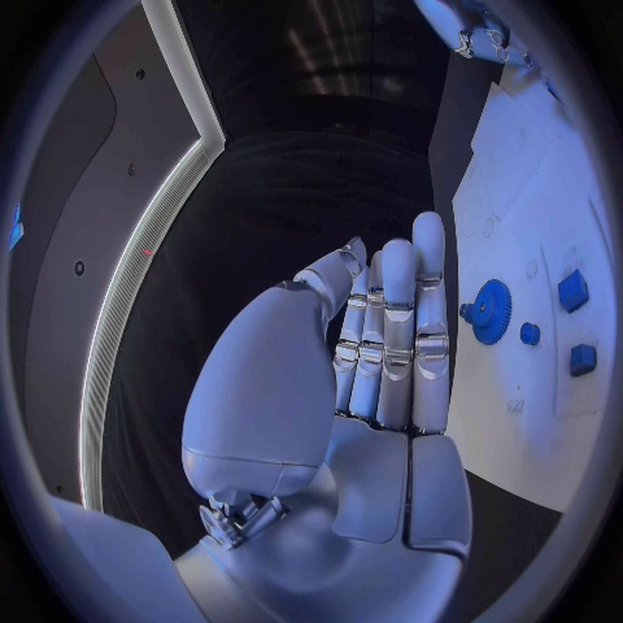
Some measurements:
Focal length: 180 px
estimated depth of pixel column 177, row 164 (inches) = 39.6
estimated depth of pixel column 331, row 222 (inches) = 28.6
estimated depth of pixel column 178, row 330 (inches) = 27.6
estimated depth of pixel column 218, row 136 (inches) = 45.1
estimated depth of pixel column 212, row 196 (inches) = 39.9
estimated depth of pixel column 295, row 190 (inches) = 32.9
